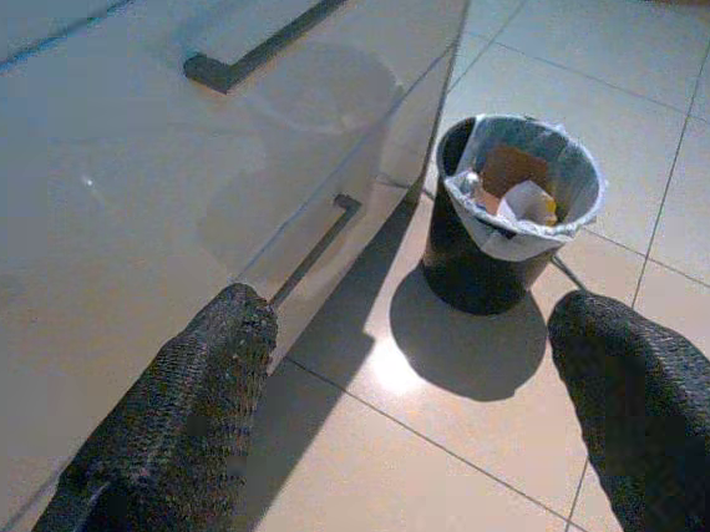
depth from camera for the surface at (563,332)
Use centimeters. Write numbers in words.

ten centimetres

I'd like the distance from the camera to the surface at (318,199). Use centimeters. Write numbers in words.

fifty-five centimetres

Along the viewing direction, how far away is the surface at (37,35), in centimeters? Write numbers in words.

twenty centimetres

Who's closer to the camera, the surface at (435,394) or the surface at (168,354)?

the surface at (168,354)

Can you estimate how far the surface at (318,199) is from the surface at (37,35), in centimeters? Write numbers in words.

thirty-six centimetres

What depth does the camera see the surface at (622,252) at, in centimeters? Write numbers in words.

ninety-eight centimetres

